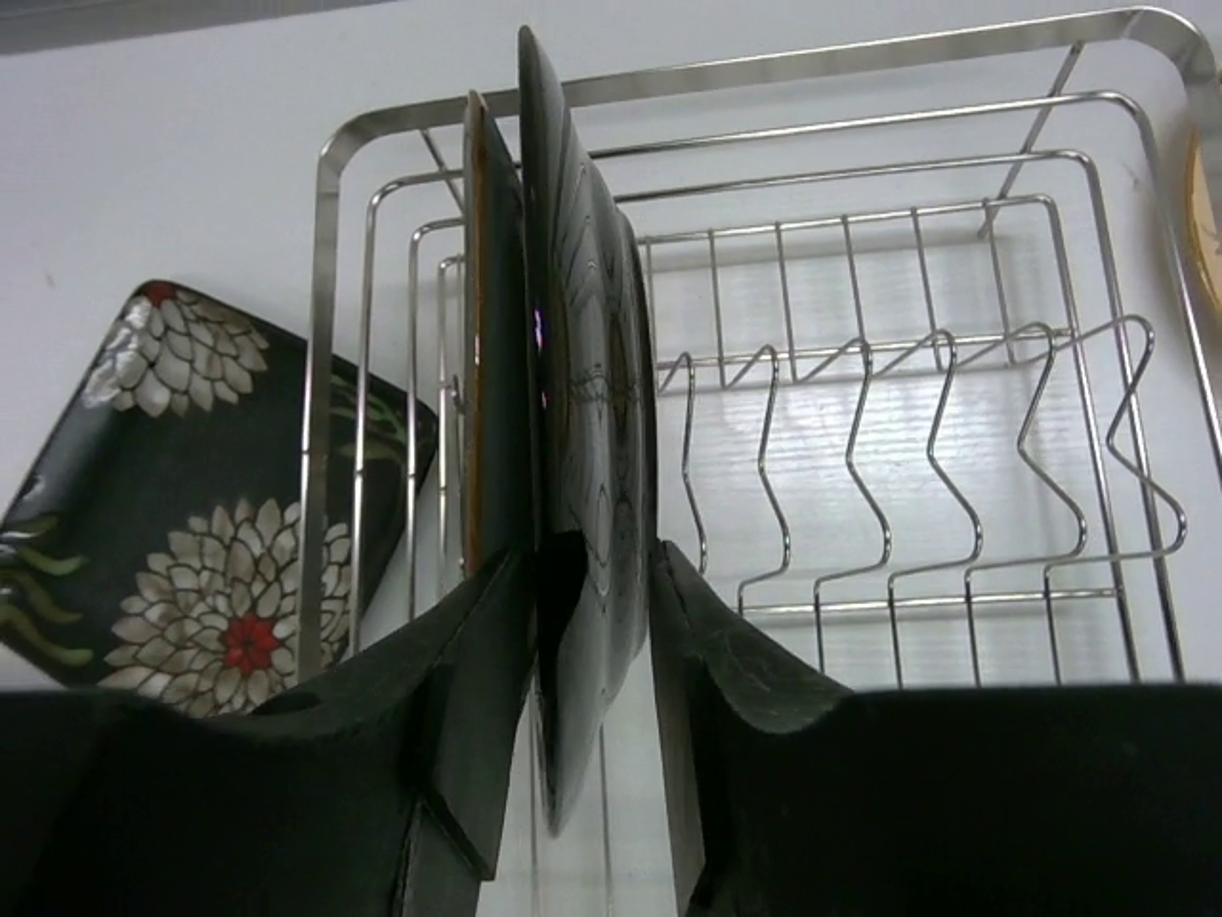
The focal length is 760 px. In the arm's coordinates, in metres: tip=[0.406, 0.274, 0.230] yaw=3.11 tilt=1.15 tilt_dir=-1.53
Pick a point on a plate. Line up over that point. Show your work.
Plate: pixel (149, 524)
Spot straight below the gripper: (588, 561)
Gap right in the image ≈ -0.260 m
Gap up in the image ≈ 0.052 m
Image right, in the arm's axes = (cos(yaw), sin(yaw)) = (cos(3.11), sin(3.11)) = (-1.000, 0.032)
Image up, in the arm's axes = (-sin(yaw), cos(yaw)) = (-0.032, -1.000)
Move = gap right * image right + gap up * image up = -0.260 * (-1.000, 0.032) + 0.052 * (-0.032, -1.000) = (0.258, -0.060) m
Goal = tip + move = (0.406, 0.274) + (0.258, -0.060) = (0.664, 0.214) m
Length of the move = sqrt(0.258^2 + (-0.060)^2) = 0.265 m
Lined up before the move (within 0.02 m)? 0.265 >= 0.02, so no
